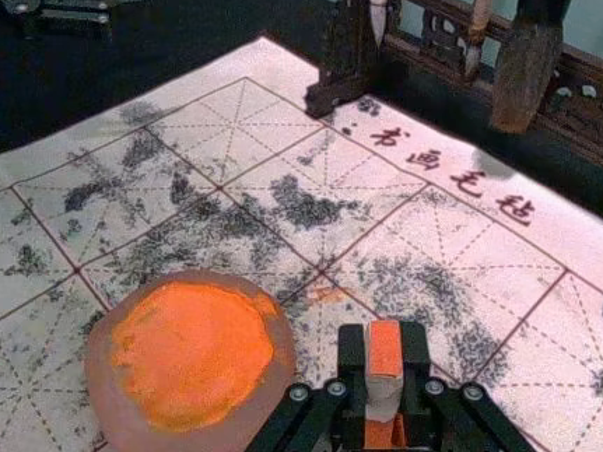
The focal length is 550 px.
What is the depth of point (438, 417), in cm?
14.0
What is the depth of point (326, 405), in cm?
13.9
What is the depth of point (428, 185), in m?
0.36
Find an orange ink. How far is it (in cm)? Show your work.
Position in the image: (192, 349)
Edge pixels: (112, 356), (272, 356)
Size in pixels = 272 - 112 = 160 px
Actual size ~ 7.6 cm
Depth = focal length * actual size / size in pixels = 550 * 7.6 / 160 = 26.1 cm
